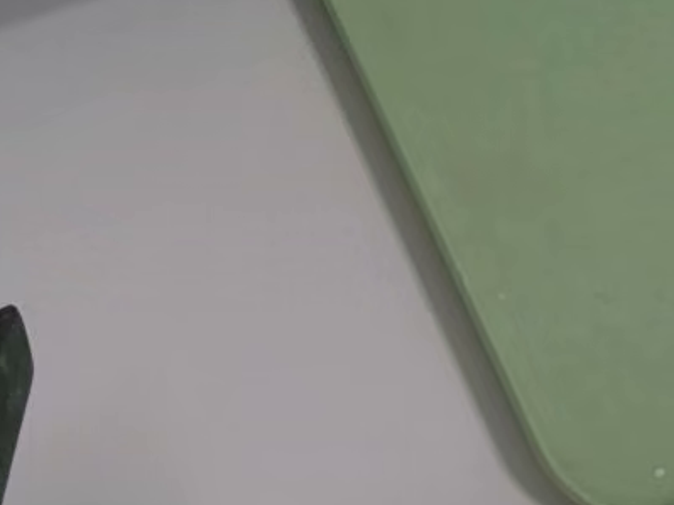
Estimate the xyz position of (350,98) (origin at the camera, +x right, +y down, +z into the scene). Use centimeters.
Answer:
(0.4, -4.8, 35.5)

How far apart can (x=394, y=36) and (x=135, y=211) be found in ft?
0.33

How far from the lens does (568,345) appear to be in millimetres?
321

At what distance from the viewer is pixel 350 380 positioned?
31.6 centimetres

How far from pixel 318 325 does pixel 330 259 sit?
2.1 centimetres

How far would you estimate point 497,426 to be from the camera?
31.3cm

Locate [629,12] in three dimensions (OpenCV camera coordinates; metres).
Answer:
(0.096, -0.078, 0.370)

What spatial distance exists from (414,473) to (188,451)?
6.5 centimetres

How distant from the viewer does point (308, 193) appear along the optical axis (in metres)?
0.34

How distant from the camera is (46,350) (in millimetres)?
316

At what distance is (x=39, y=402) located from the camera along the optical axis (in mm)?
310

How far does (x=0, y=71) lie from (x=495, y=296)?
0.17m

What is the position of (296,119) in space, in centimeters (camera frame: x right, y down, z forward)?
(-1.3, -4.1, 35.0)

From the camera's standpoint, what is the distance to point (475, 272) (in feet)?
1.08

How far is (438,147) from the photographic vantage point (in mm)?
346

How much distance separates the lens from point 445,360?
0.32 m
